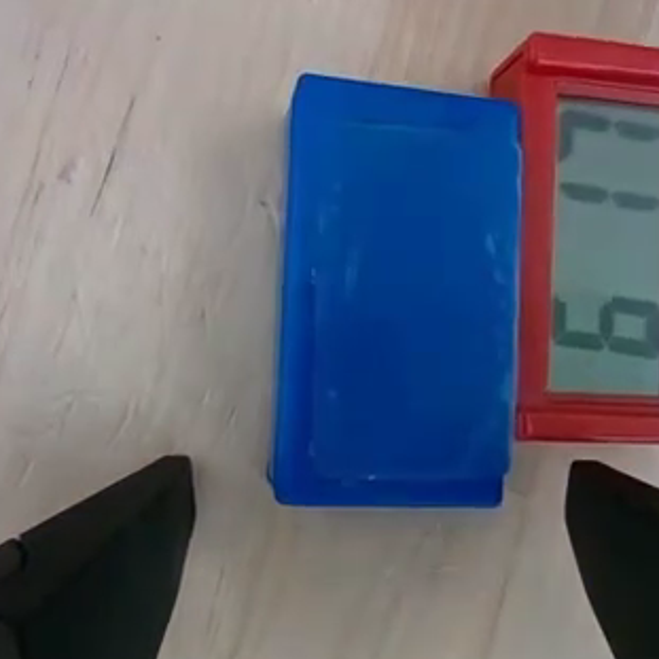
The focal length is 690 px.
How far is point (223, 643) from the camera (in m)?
0.109
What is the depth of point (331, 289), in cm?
9.4
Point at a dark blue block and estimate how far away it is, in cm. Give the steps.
Position in the image: (397, 352)
Opposite edges: (389, 504), (410, 89)
Span in the image = √((410 − 389)² + (504 − 89)²) = 416 px
Physical span ≈ 5.8 cm
Distance from the camera = focal length × physical span ÷ span in the image = 690 × 5.8 ÷ 416 = 9.6 cm
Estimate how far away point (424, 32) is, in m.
0.113
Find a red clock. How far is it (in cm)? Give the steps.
Position in the image: (613, 98)
Opposite edges: (600, 442), (612, 43)
Span in the image = √((612 − 600)² + (442 − 43)²) = 399 px
Physical span ≈ 6.1 cm
Distance from the camera = focal length × physical span ÷ span in the image = 690 × 6.1 ÷ 399 = 10.5 cm
